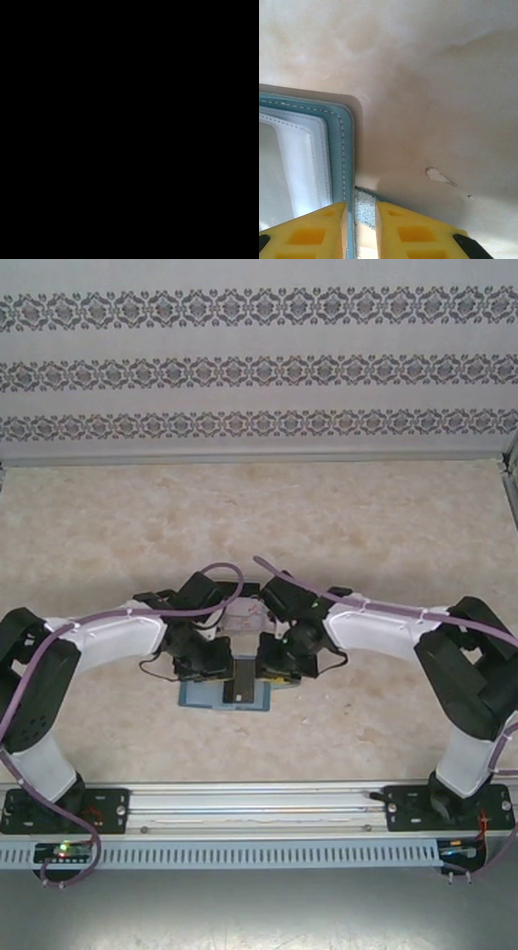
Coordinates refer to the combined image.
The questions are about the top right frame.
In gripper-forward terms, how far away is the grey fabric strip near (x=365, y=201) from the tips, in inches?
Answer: 0.2 inches.
